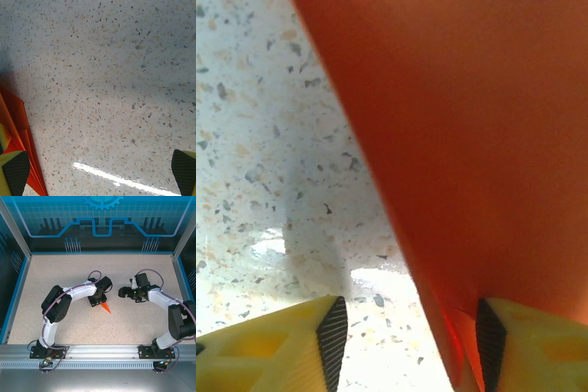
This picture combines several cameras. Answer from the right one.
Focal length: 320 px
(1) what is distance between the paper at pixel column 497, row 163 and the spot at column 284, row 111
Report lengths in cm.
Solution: I'd say 5.7 cm.
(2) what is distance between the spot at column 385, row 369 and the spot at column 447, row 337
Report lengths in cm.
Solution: I'd say 2.6 cm.
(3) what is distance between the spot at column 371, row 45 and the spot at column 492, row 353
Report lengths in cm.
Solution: I'd say 7.8 cm.
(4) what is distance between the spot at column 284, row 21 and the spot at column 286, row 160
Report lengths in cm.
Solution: I'd say 3.3 cm.
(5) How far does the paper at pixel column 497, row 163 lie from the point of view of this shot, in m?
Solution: Approximately 0.085 m.
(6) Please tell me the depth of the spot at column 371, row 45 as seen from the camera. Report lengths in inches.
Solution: Looks like 2.9 in.
